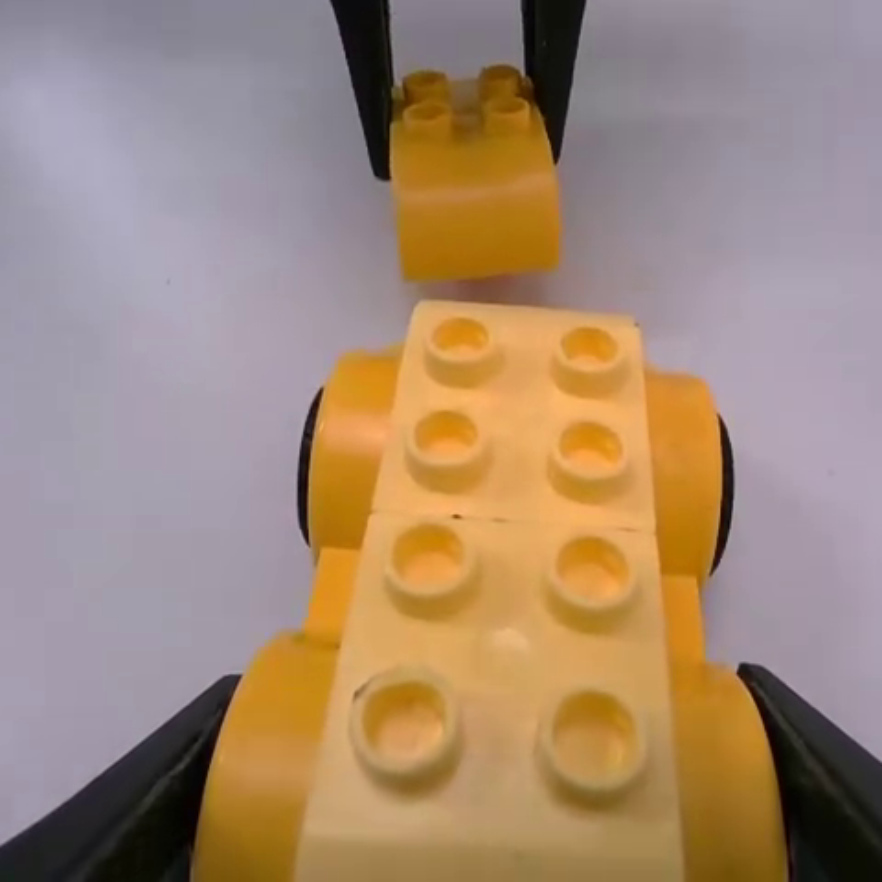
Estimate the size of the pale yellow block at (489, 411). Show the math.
Actual span ≈ 3.0 cm
Edges: (396, 404), (645, 423)
Apparent span = √((645 - 396)² + (423 - 404)²) = 250 px
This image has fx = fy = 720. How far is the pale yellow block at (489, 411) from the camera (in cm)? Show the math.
Distance = focal length · actual span / apparent span = 720 · 3.0 / 250 = 8.6 cm
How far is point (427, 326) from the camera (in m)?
0.09
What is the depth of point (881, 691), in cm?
10.5
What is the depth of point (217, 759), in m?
0.07
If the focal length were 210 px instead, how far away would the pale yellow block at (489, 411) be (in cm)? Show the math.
Distance = focal length · actual span / apparent span = 210 · 3.0 / 250 = 2.5 cm
